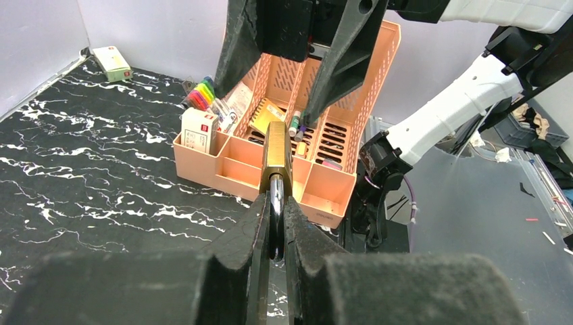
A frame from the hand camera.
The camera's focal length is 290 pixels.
> From the camera, how far is pixel (281, 38) in centimeters?
23.9
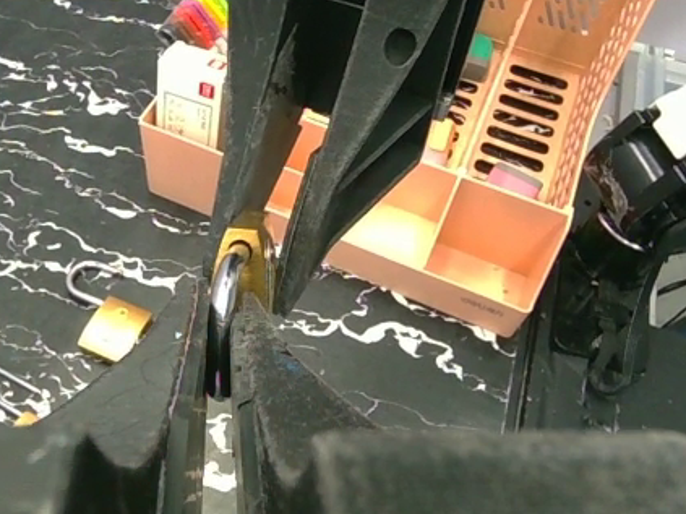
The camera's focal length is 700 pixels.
> From the camera, how far is pixel (681, 321) in centimeters?
60.6
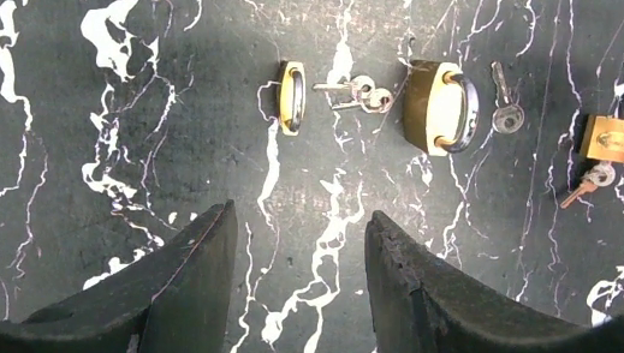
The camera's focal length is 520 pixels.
> From the camera, how far is pixel (101, 93) in centimeters?
27.6
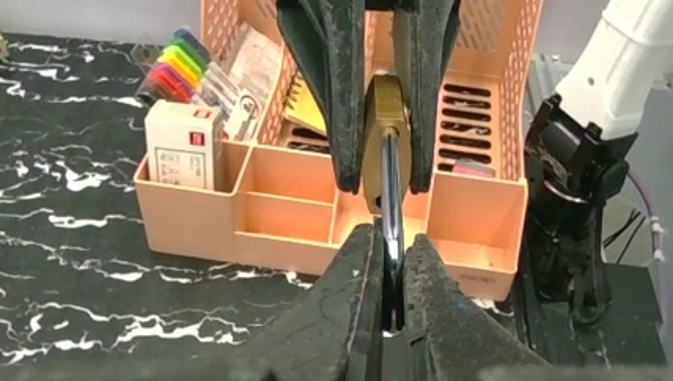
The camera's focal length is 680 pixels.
> From the camera, how far is pixel (224, 263) in centimeters?
62.5
